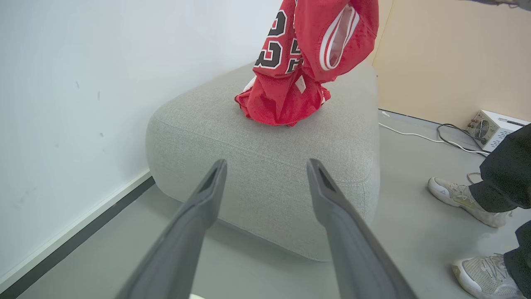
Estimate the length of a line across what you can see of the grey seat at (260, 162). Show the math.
Real size ≈ 54.0 cm
Endpoints: (149, 165), (378, 160)
Size in pixels = sqrt((378 - 149)^2 + (165 - 160)^2) = 229 px
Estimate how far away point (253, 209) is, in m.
0.43
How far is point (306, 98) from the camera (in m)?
0.40
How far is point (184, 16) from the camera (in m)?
0.60
